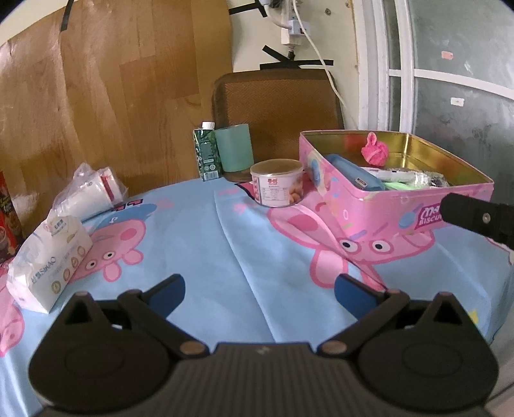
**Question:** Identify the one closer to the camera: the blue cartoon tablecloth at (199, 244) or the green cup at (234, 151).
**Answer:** the blue cartoon tablecloth

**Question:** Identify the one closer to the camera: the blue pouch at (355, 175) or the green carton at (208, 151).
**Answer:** the blue pouch

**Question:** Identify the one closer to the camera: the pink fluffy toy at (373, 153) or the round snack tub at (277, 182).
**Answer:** the round snack tub

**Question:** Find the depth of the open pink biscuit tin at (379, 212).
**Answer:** 25.2 cm

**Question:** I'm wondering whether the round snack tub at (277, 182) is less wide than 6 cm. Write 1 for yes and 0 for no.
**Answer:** 0

